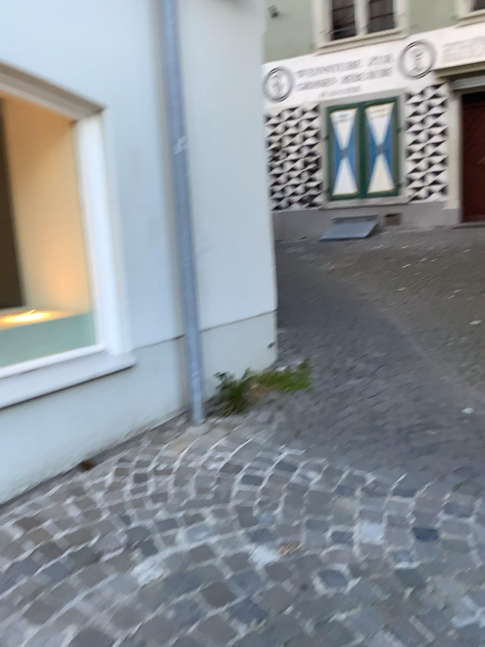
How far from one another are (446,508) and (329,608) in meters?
0.72

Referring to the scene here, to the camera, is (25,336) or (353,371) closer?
(25,336)

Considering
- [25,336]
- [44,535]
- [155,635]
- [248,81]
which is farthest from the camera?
[248,81]

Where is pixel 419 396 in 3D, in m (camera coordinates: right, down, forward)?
(1.01, 0.42, 3.31)

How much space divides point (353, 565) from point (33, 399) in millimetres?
1407

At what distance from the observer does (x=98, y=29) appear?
97.0 inches

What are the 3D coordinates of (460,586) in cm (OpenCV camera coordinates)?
(67, 81, 178)

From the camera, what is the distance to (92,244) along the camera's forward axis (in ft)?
8.85

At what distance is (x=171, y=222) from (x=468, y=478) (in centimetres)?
182

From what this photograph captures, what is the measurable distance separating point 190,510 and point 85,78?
1.86 meters

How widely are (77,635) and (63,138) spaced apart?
213 cm

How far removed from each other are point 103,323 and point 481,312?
3.19 m

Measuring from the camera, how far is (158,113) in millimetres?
2763

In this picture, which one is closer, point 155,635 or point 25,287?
point 155,635

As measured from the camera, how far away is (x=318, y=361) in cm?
385

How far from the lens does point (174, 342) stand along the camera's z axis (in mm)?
3067

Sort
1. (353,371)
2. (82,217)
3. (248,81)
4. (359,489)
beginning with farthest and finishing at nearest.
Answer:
(353,371)
(248,81)
(82,217)
(359,489)

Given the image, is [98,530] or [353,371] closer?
[98,530]

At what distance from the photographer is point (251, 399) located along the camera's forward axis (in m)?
3.30

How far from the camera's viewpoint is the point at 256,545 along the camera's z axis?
6.55 ft

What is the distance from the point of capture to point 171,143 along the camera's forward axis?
9.54 feet

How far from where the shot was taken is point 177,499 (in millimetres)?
2307

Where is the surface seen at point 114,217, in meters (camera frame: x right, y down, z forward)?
(-0.59, -0.49, 2.69)
